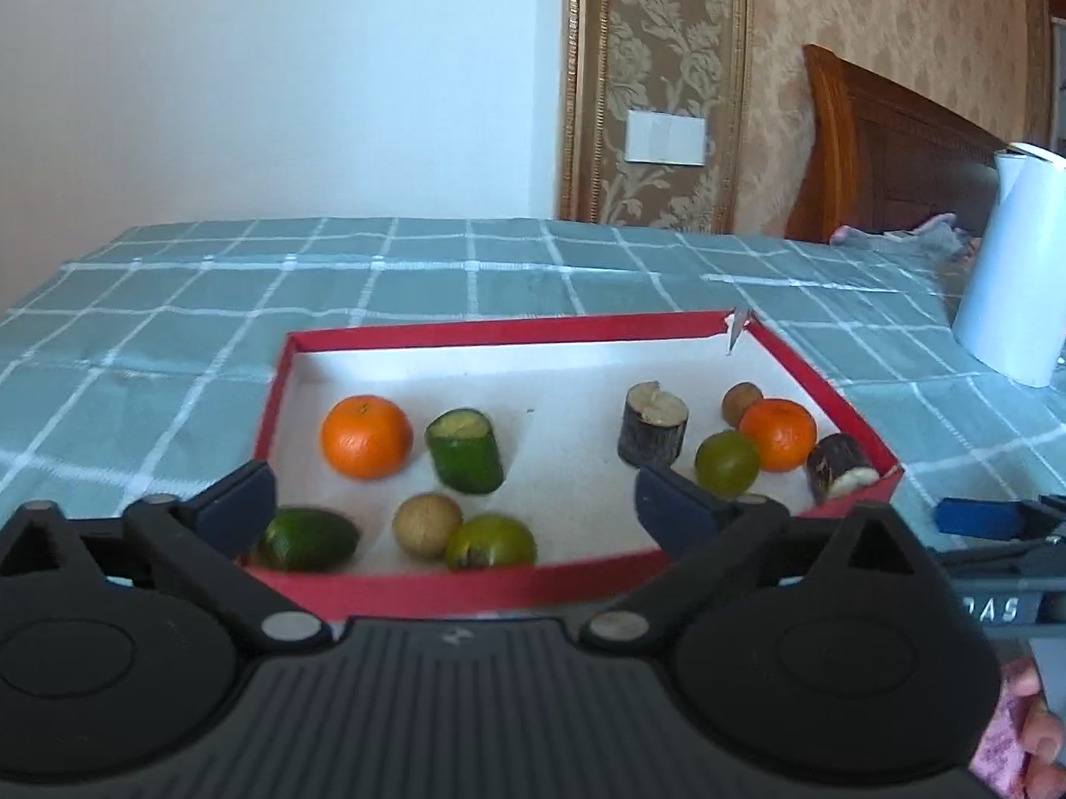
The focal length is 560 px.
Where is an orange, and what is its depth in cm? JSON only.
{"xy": [364, 432], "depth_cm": 25.3}
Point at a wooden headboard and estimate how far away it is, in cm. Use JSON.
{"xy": [893, 157], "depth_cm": 102.2}
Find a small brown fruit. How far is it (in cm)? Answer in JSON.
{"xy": [740, 394], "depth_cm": 29.7}
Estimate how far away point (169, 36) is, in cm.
69.9
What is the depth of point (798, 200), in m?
1.073
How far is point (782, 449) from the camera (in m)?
0.254
